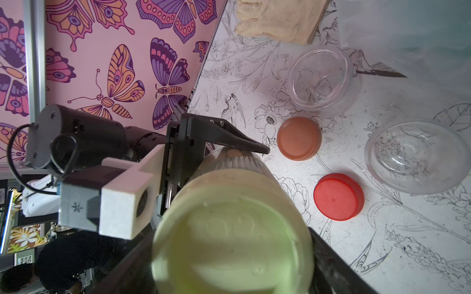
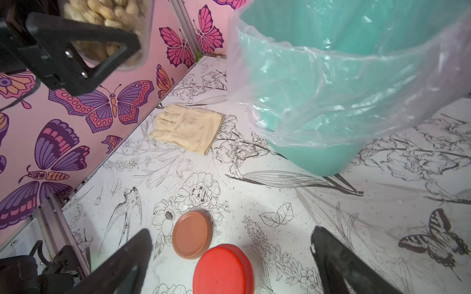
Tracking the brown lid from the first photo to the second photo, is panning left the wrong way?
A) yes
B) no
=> B
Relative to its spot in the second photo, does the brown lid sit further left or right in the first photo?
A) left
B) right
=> B
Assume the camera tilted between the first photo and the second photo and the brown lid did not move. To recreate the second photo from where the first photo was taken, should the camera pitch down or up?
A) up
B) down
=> A
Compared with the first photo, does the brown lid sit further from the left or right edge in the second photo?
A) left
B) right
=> B
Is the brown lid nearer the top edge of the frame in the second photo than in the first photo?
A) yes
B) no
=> B
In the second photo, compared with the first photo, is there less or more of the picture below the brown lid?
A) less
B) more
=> A
